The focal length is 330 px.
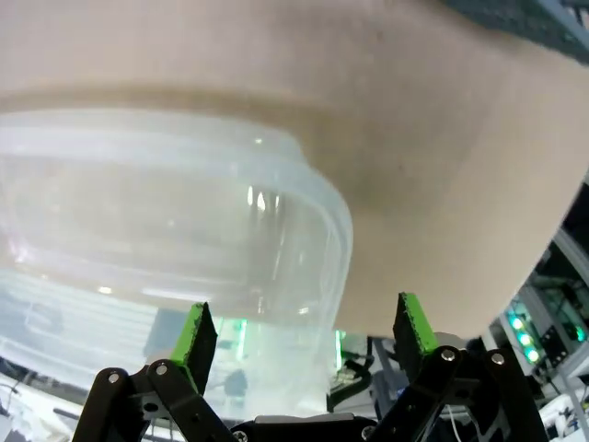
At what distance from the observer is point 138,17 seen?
0.159 metres

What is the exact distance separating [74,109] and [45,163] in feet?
0.191

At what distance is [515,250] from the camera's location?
265 mm

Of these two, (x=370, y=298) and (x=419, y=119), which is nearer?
(x=419, y=119)

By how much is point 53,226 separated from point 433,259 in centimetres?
33.5

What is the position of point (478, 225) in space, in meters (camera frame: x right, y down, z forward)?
(0.150, -0.003, 0.248)

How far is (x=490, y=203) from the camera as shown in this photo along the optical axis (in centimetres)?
23.5

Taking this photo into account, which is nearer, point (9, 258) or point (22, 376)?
point (9, 258)

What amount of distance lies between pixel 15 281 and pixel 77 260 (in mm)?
126

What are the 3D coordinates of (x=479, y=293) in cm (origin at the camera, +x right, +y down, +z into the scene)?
(18.3, 6.5, 29.5)

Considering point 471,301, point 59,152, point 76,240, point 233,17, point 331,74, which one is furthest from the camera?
point 471,301

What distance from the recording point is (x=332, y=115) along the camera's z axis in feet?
0.656

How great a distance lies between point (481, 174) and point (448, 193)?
0.030 metres

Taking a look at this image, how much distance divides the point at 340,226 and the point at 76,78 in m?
0.199

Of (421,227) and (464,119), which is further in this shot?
(421,227)

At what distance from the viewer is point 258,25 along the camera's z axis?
167mm

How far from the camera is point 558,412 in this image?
0.810 m

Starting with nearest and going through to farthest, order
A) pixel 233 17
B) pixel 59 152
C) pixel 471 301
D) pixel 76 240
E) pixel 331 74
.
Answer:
pixel 233 17 → pixel 331 74 → pixel 59 152 → pixel 76 240 → pixel 471 301

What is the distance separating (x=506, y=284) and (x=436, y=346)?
0.249 metres

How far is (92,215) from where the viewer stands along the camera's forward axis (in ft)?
0.789

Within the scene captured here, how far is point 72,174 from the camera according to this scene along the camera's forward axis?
21.9 cm

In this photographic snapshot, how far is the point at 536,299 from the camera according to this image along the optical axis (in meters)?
1.163

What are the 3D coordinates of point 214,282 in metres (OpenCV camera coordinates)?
(-0.069, 0.046, 0.281)
